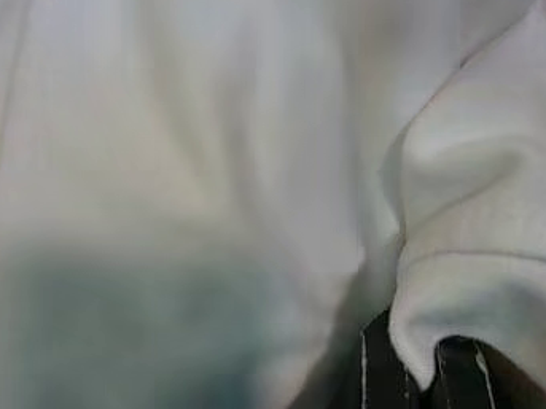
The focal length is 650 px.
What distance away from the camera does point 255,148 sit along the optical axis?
9.3 cm

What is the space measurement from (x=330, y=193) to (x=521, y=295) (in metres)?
0.031

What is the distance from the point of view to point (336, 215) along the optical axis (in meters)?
0.095

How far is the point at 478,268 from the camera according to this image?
0.084m

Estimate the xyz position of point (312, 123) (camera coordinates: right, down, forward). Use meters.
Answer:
(0.006, -0.012, 0.095)

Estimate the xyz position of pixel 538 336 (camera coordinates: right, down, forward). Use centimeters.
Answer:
(3.5, 1.7, 8.1)

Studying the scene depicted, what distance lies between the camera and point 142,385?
8.8 cm

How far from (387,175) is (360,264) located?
0.014m

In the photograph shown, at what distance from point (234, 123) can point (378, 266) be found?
0.096 ft

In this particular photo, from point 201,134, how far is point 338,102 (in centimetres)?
2.0

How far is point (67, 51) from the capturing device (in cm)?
9.4

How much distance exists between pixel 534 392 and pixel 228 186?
0.050m

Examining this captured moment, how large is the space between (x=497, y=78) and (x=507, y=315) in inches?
1.43

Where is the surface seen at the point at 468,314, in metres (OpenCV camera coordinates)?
(0.026, 0.015, 0.084)

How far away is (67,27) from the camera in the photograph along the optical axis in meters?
0.095

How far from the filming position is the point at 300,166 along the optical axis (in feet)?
0.309

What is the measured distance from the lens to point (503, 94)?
94 millimetres

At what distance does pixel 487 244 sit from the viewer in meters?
0.086
